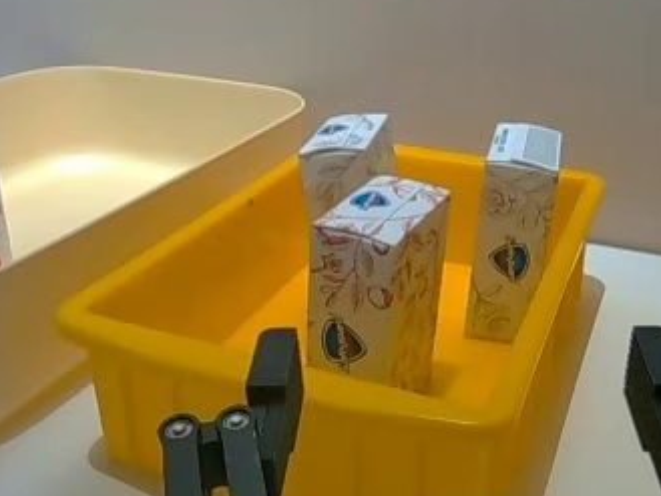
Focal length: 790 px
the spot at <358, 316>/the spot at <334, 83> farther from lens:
The spot at <334, 83>
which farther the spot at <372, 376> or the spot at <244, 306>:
The spot at <244, 306>
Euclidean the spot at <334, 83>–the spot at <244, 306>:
20.3 cm
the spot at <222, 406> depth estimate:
28.4 cm
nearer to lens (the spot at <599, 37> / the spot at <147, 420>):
The spot at <147, 420>
